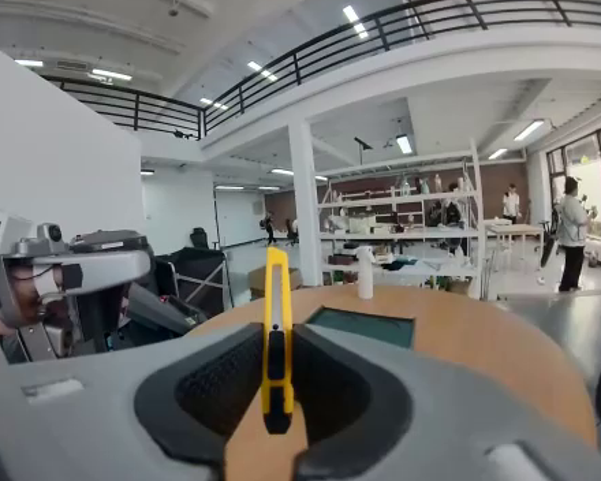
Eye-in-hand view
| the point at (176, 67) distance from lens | 383 cm |
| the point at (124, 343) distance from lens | 58 cm |
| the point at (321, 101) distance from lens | 225 cm |
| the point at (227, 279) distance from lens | 169 cm |
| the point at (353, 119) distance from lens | 307 cm |
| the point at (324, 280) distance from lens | 322 cm |
